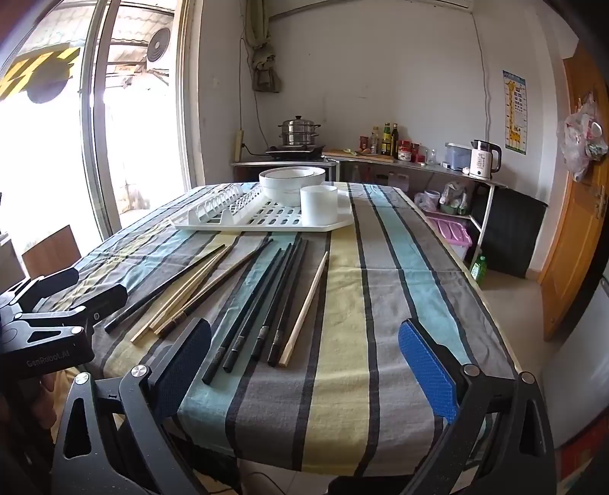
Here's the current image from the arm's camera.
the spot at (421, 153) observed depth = 1.452 m
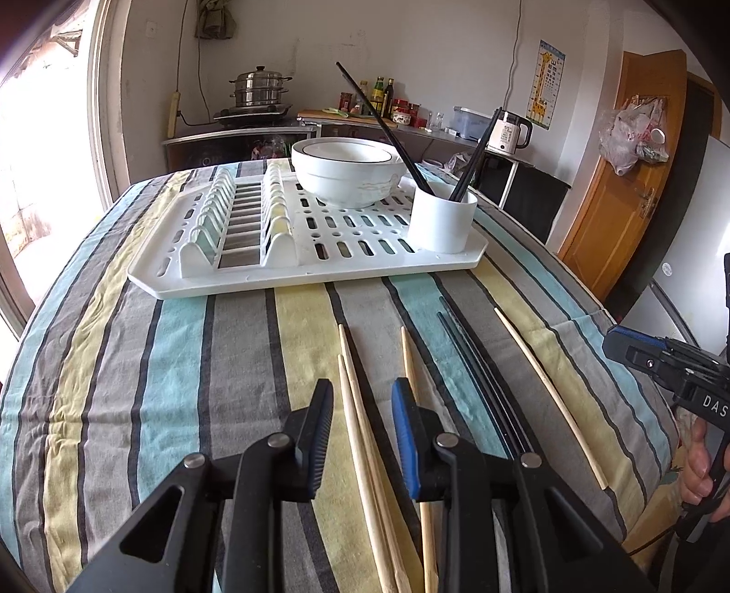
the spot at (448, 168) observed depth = 1.489 m
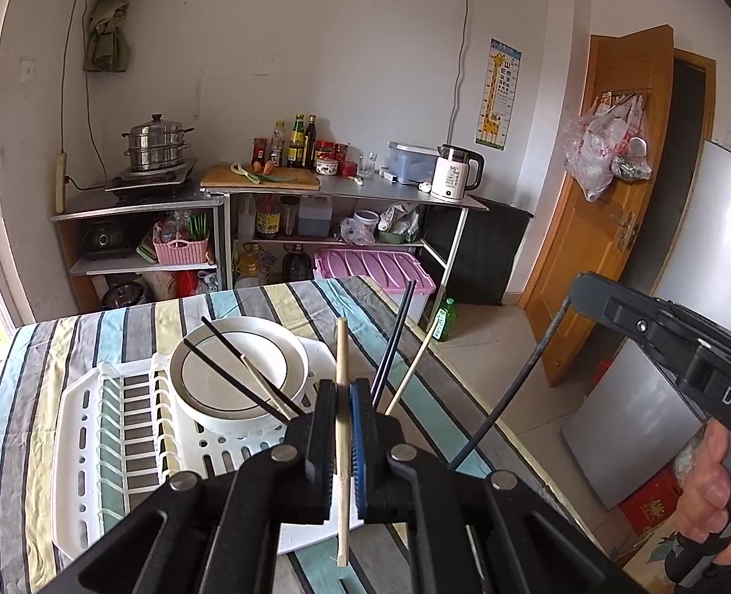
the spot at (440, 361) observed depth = 0.503 m
